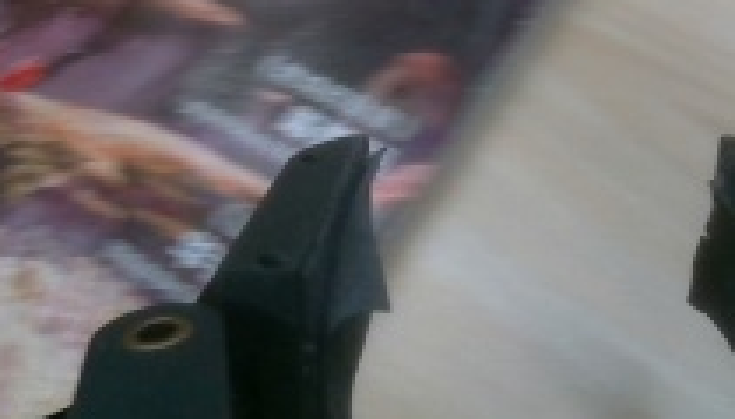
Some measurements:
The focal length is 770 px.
Is point x=261, y=188 nearer to the point the photo was taken from than point x=244, y=357?
no
Which of point x=72, y=290 or point x=279, y=406 is the shorter distance from the camera?
point x=279, y=406
Relative to the camera, is point x=261, y=304 farther off than point x=420, y=265?
no
